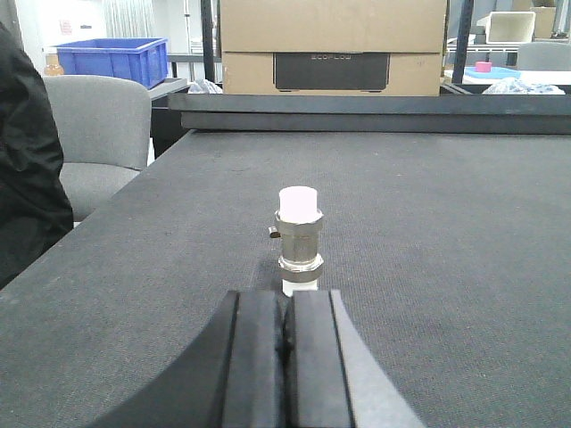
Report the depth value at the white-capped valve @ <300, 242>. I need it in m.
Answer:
0.358 metres
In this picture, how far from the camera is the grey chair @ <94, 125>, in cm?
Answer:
125.2 centimetres
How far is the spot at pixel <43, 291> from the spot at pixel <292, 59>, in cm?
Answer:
80.5 centimetres
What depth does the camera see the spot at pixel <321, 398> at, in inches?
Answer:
2.8 inches
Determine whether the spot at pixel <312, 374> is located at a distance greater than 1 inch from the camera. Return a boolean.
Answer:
true
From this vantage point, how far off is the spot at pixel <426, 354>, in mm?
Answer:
323 millimetres
